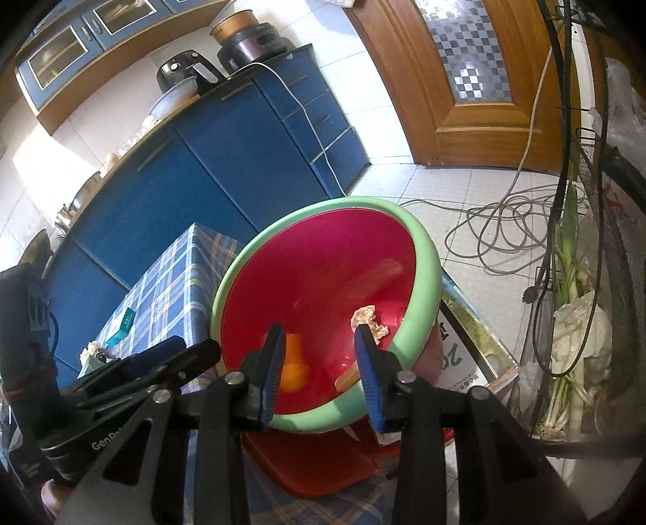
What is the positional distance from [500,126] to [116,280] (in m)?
1.479

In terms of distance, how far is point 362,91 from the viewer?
954 mm

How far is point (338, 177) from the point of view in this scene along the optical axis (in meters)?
1.169

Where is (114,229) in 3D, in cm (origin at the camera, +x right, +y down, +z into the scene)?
(-60.9, -11.1, 54.0)

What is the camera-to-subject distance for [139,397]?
0.249 feet

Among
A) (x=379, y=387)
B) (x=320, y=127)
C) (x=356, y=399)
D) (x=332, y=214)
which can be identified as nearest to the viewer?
(x=379, y=387)

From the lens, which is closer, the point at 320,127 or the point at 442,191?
the point at 442,191

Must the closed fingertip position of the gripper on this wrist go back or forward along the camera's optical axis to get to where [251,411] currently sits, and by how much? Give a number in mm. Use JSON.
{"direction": "back", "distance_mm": 64}

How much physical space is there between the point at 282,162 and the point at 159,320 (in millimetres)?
826

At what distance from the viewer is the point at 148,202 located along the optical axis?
0.604 meters

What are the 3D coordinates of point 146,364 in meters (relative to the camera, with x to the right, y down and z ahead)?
(-0.136, 0.076, 0.148)

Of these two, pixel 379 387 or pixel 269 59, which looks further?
pixel 269 59

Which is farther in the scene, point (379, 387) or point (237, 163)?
point (237, 163)

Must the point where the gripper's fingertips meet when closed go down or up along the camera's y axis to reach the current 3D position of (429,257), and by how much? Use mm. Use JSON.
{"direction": "up", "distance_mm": 43}

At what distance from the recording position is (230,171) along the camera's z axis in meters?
0.784

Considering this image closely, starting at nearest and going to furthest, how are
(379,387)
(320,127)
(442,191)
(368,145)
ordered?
(379,387)
(442,191)
(320,127)
(368,145)

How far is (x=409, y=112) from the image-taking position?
86.3cm

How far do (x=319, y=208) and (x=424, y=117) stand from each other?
2.994ft

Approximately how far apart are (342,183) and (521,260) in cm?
89.2

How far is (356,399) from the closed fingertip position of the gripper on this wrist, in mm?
46

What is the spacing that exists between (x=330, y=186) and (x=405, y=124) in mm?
469

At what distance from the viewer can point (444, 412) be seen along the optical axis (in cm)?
6.2

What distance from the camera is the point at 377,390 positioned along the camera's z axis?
0.072 m

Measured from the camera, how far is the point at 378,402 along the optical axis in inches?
2.70

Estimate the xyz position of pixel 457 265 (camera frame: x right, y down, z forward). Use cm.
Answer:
(43.9, -0.4, 71.0)

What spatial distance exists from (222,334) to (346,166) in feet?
3.721

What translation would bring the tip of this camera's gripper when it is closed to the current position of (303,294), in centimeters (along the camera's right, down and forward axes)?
(-2.7, 0.4, 23.6)
